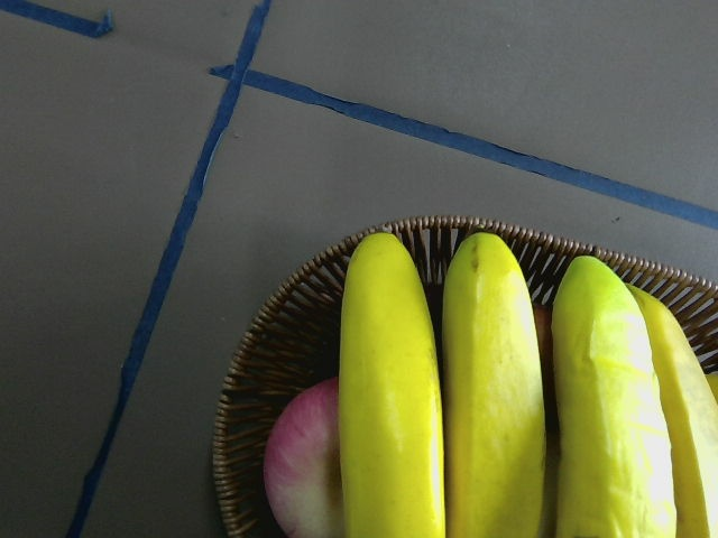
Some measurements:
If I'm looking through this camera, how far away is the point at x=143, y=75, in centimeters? 31.9 cm.
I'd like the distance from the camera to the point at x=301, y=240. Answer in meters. 0.309 m.
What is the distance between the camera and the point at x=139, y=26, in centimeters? 32.2 cm.
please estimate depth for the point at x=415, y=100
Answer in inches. 12.3 in.
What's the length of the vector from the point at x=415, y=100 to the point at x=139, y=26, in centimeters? 17.8 cm.
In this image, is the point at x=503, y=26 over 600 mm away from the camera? No.
